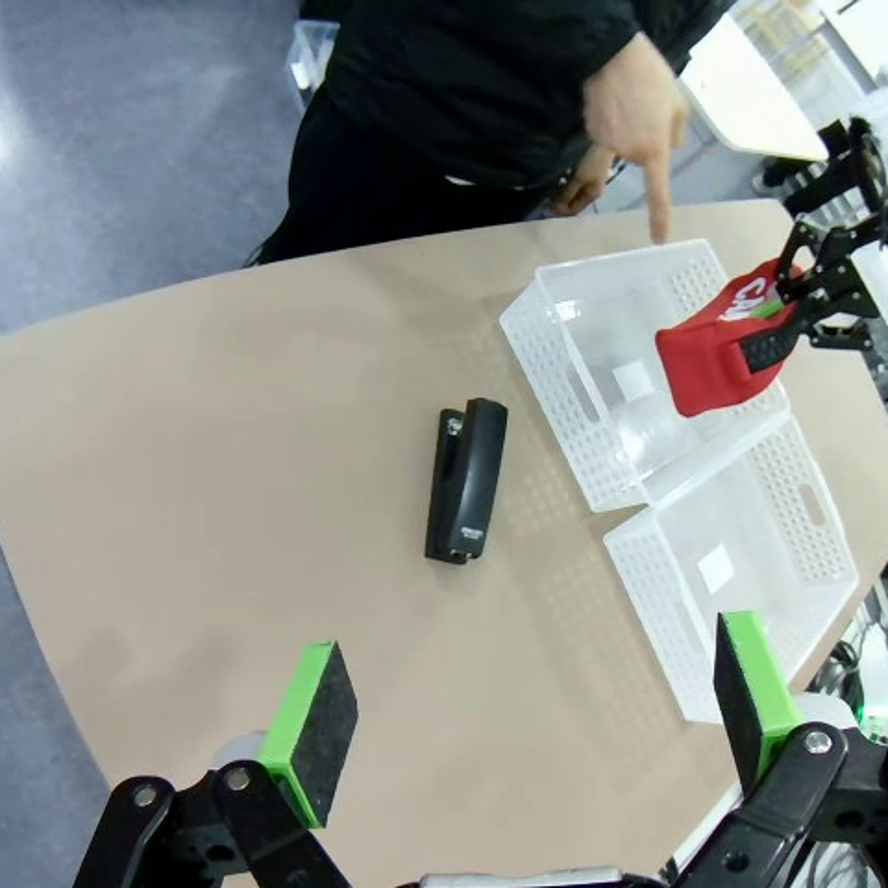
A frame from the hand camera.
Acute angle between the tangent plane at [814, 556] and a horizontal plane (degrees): 83
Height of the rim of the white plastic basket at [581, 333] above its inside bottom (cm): 7.1
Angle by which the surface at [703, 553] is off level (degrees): 1
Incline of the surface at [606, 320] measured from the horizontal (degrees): 1
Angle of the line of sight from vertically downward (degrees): 35
